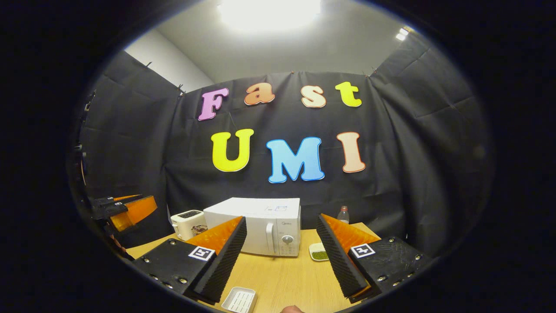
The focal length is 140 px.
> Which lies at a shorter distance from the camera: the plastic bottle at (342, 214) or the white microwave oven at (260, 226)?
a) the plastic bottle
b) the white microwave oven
b)
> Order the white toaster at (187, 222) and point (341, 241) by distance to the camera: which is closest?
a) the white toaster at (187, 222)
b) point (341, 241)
b)
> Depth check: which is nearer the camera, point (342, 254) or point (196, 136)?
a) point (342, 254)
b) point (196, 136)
a)
